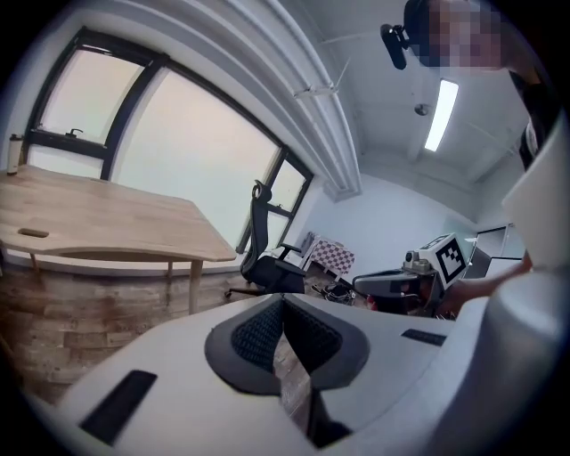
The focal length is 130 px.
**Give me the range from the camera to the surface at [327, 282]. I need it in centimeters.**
Roughly 246.5 centimeters from the viewpoint.

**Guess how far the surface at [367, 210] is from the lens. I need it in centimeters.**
That's 257.8 centimeters.

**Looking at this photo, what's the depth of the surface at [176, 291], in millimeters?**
Around 906 millimeters.

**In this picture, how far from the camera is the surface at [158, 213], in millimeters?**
Maybe 495 millimeters.

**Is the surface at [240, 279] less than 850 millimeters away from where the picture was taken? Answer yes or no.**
No

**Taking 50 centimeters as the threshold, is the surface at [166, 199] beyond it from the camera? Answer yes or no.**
Yes

